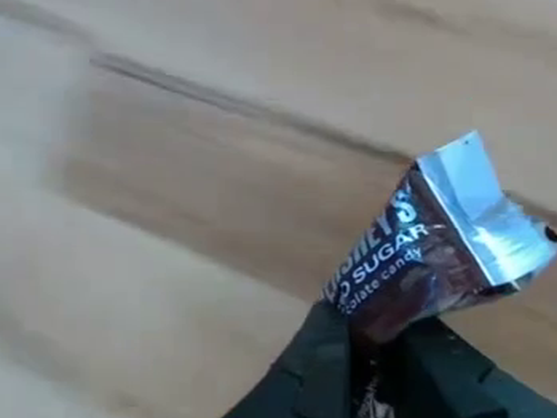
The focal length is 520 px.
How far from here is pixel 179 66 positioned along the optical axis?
0.137 metres

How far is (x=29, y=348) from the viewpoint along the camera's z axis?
0.150 metres

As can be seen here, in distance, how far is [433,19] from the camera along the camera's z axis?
0.404ft

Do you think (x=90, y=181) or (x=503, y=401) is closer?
(x=503, y=401)

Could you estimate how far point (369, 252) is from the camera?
0.095 m

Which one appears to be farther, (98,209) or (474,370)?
(98,209)

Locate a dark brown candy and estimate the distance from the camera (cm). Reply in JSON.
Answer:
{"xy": [423, 251], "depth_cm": 8.8}

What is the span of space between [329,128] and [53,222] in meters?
0.079

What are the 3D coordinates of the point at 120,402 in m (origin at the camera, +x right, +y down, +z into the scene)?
(-0.043, 0.054, 0.145)

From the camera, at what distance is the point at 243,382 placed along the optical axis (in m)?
0.137

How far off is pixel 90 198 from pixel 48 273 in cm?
2.4

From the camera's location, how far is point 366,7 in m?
0.127

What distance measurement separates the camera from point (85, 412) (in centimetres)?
14.7

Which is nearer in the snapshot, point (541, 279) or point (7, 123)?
point (541, 279)

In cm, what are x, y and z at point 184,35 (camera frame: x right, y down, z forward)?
(-2.3, -4.4, 13.7)

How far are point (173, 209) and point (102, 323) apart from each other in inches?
1.47

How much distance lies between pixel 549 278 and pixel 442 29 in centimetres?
6.5

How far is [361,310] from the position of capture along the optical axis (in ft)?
0.303
